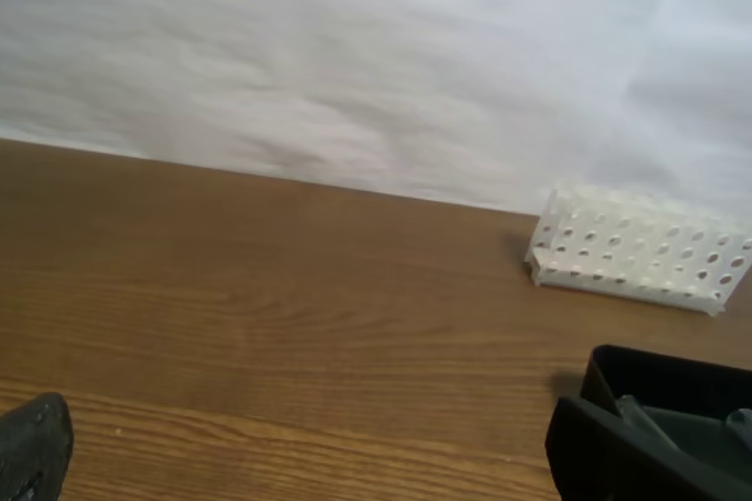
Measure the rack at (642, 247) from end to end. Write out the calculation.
Actual size: about 19.4 cm
Opposite edges: (535, 229), (749, 267)
Size in the image = sqrt((749 - 535)^2 + (267 - 229)^2) = 217 px
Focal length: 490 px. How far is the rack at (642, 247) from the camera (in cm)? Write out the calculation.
Depth = focal length * actual size / size in the image = 490 * 19.4 / 217 = 43.8 cm
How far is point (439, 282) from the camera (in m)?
0.471
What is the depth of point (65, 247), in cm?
44.8
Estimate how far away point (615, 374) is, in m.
0.344
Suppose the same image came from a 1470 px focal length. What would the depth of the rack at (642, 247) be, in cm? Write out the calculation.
Depth = focal length * actual size / size in the image = 1470 * 19.4 / 217 = 131.4 cm
